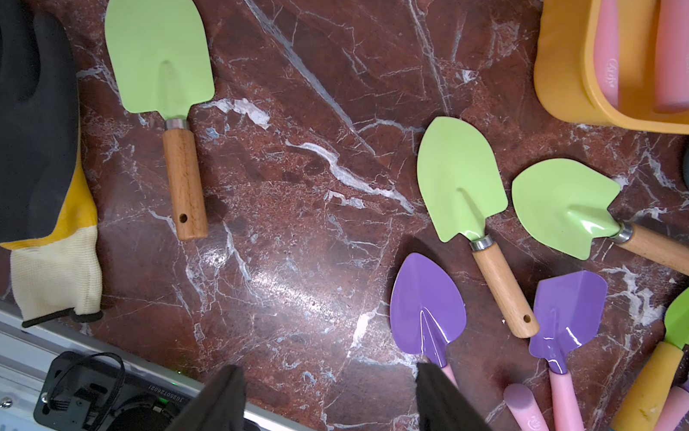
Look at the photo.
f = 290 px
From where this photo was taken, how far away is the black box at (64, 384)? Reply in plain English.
In camera coordinates, the black box at (64, 384) has a depth of 24.1 centimeters.
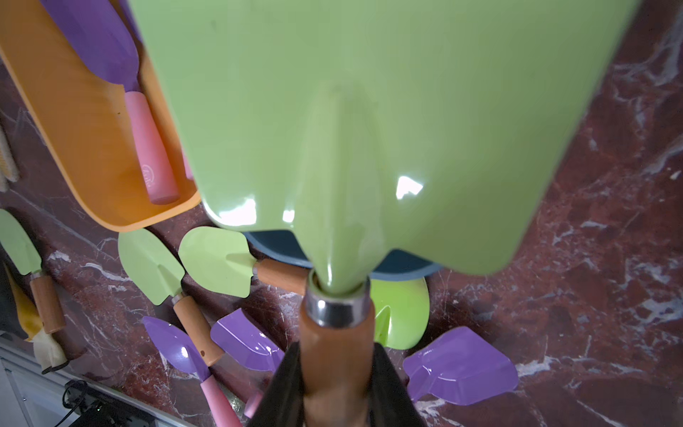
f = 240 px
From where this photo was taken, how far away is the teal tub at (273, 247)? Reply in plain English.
In camera coordinates, the teal tub at (273, 247) has a depth of 17.8 centimeters.
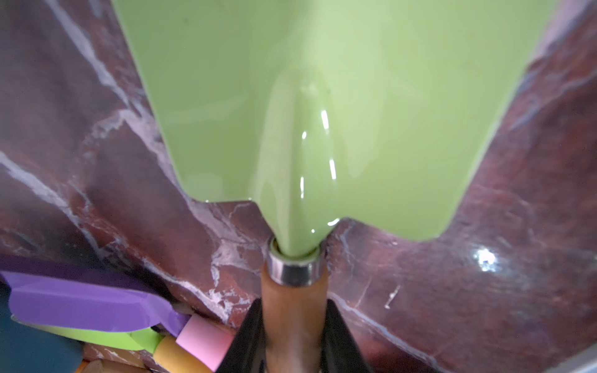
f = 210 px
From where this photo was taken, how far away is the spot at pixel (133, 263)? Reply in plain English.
In camera coordinates, the spot at pixel (133, 263) has a depth of 12.2 centimeters.
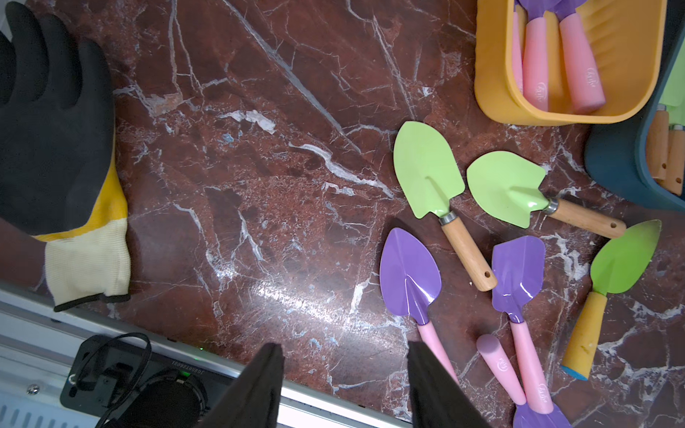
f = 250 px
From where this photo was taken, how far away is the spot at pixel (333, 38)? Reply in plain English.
In camera coordinates, the spot at pixel (333, 38) has a depth of 25.9 centimeters.
